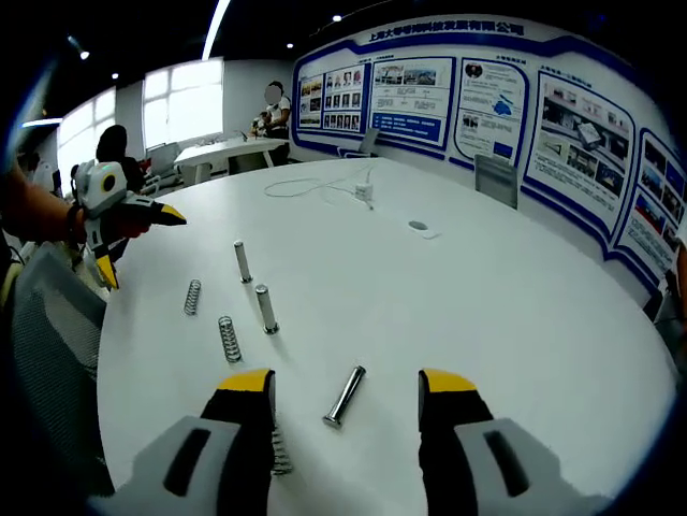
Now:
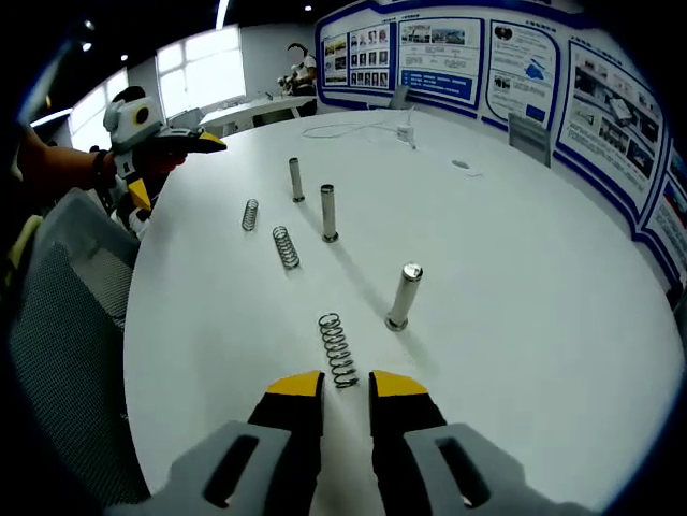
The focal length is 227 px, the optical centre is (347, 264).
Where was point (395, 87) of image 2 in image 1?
[366, 130]
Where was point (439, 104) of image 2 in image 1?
[408, 147]
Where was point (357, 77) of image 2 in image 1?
[330, 120]
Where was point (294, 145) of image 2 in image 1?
[256, 203]
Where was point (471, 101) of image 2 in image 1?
[439, 142]
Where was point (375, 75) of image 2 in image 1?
[347, 118]
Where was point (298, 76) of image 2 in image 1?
[272, 118]
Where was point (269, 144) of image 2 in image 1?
[233, 199]
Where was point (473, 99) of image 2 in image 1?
[442, 140]
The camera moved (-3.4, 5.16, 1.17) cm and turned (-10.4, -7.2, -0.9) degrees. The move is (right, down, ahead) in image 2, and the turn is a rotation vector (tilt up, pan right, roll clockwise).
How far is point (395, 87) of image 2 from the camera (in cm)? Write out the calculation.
Same point in image 1: (366, 130)
Lens distortion: too large to triangulate
Estimated depth ≈ 216.3 cm
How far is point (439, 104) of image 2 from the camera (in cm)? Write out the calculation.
Same point in image 1: (408, 147)
Lens distortion: too large to triangulate
Estimated depth ≈ 182.7 cm
